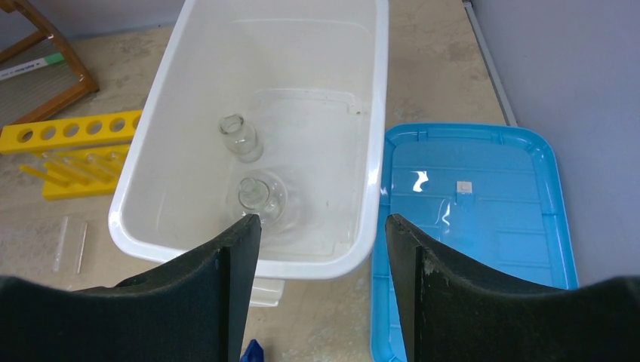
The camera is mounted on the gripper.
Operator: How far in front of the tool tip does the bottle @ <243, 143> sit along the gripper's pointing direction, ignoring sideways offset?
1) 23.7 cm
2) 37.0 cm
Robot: 1
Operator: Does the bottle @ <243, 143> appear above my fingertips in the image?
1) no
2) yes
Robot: 2
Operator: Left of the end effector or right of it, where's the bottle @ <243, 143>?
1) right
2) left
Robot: 2
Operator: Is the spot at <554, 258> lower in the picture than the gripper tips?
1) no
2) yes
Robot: 2
